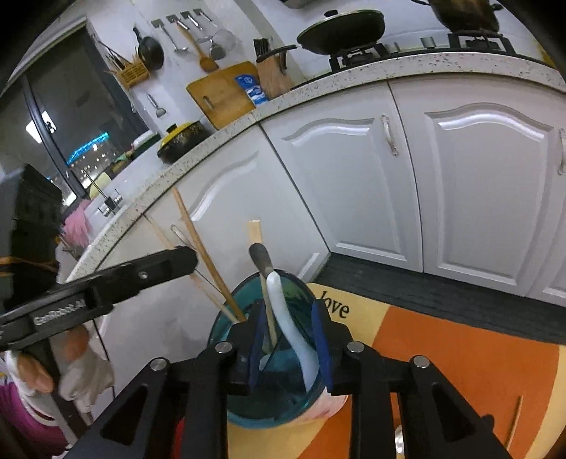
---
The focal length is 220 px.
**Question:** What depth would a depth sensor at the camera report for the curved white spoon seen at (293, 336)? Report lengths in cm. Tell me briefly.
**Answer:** Depth: 14.6 centimeters.

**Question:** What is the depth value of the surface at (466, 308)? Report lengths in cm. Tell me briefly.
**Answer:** Maybe 54.3 centimeters.

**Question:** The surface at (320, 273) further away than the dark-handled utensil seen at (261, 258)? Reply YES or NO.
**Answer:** YES

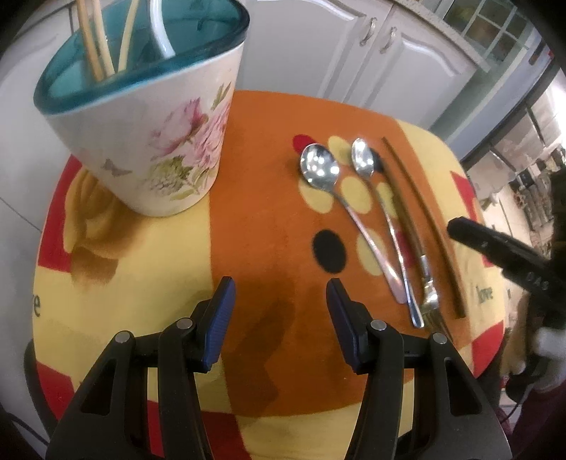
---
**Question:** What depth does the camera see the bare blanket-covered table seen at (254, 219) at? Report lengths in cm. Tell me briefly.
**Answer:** That's 16.2 centimeters.

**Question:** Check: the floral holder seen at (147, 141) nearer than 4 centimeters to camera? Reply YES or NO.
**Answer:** NO

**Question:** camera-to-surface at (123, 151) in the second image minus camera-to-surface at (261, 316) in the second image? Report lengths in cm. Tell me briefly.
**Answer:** About -6.4 centimeters.

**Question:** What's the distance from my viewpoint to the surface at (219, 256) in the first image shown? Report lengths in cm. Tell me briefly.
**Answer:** I'd estimate 65.7 centimeters.

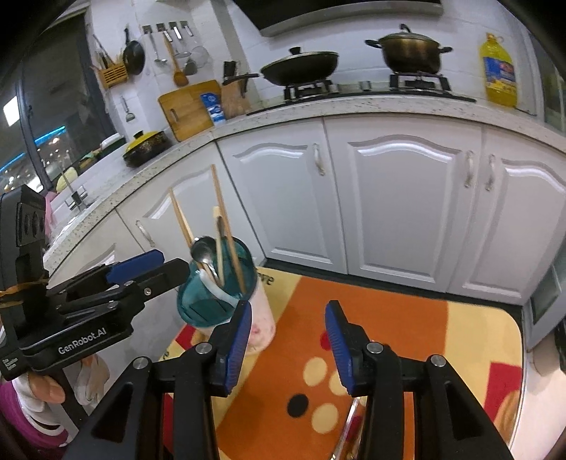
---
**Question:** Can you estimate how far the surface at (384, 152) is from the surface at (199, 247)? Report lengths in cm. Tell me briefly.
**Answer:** That's roughly 52.0 centimeters.

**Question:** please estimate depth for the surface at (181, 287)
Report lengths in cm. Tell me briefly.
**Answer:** About 28.3 centimeters.

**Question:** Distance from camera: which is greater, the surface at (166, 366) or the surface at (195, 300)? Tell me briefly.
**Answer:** It's the surface at (195, 300).

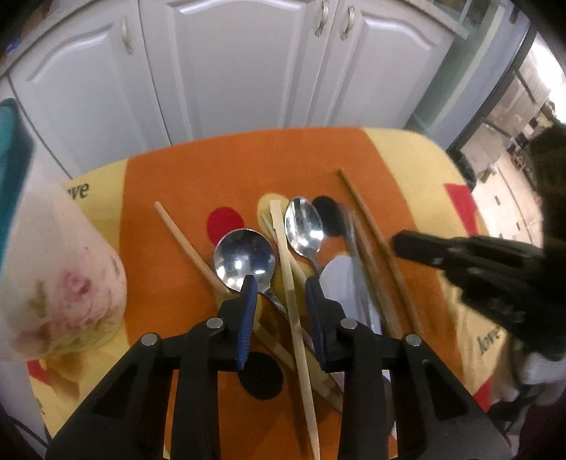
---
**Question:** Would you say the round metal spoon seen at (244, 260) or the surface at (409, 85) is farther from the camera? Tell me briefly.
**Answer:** My answer is the surface at (409, 85).

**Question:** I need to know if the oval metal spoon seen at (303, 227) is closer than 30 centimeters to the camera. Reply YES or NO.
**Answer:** YES

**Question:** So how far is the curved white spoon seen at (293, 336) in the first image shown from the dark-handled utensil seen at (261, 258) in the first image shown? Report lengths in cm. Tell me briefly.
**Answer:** My estimate is 6.3 centimeters.

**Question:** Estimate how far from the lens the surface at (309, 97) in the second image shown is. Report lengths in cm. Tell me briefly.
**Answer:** Looks like 24.7 centimeters.

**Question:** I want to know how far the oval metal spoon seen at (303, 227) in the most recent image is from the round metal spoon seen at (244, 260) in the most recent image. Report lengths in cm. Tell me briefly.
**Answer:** ~4.7 centimeters

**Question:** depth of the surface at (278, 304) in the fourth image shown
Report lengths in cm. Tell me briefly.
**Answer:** Roughly 13.9 centimeters.

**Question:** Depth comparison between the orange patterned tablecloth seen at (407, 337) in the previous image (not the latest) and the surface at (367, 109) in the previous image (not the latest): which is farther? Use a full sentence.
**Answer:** My answer is the surface at (367, 109) in the previous image (not the latest).

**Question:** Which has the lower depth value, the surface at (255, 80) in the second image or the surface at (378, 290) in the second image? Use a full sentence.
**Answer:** The surface at (378, 290) in the second image is closer to the camera.

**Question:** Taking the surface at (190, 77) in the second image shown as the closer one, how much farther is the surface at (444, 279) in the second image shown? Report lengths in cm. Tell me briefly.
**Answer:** Just about 11.8 centimeters.

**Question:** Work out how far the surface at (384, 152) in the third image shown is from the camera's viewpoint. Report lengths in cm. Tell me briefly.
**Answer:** Roughly 50.7 centimeters.

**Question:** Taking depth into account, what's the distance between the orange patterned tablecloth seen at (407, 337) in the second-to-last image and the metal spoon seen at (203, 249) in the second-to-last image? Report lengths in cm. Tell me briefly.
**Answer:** roughly 31.3 centimeters

